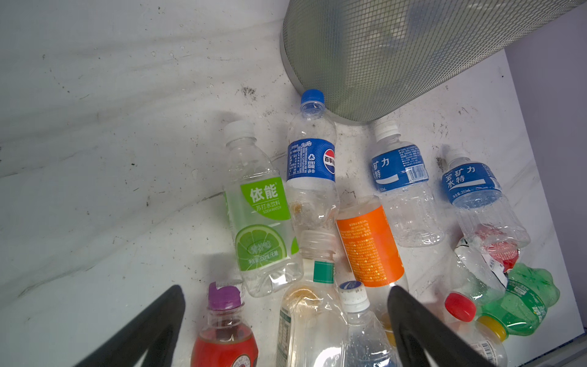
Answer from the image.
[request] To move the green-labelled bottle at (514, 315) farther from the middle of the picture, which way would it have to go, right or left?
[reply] right
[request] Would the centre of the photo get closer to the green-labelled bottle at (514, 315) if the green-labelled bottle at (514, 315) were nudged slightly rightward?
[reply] no
